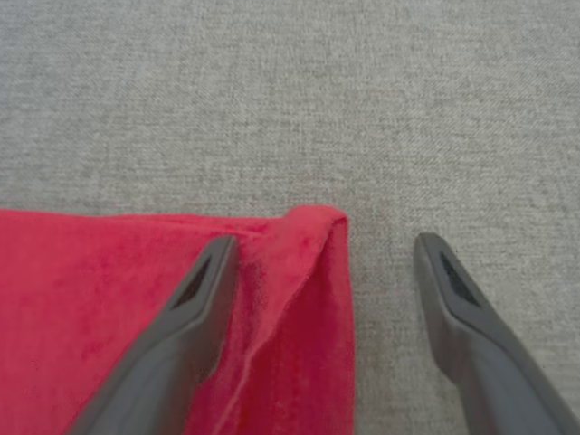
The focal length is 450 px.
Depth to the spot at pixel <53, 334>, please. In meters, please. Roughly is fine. 0.10
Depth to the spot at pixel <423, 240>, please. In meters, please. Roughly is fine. 0.10
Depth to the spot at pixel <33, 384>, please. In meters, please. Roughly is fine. 0.10
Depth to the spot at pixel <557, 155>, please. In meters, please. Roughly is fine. 0.13
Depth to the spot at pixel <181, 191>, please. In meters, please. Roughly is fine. 0.12
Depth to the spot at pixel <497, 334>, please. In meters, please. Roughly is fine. 0.08
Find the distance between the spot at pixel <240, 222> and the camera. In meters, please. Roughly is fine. 0.11
